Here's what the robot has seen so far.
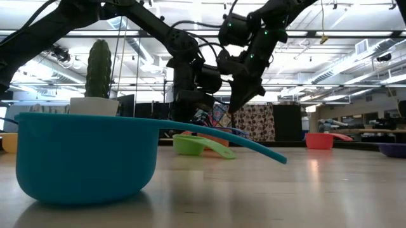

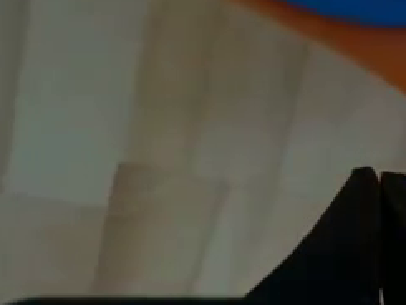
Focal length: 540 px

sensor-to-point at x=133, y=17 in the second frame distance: 11.4 cm
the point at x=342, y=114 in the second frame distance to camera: 12.2 cm
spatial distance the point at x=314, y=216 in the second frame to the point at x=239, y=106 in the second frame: 3.5 cm
